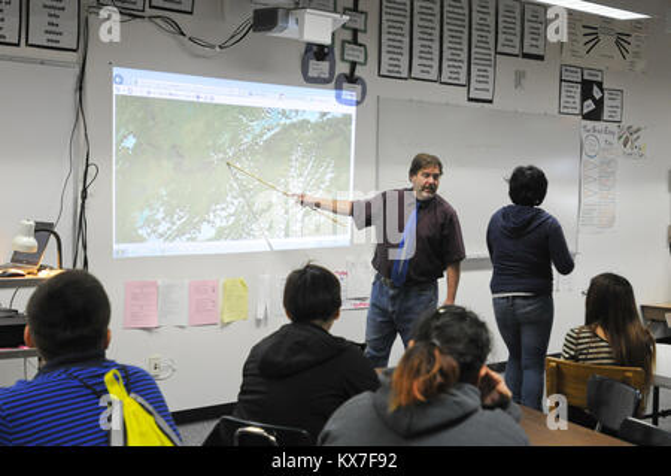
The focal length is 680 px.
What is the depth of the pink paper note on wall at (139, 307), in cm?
371.9
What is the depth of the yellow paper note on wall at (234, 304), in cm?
401.2
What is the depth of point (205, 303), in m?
3.914
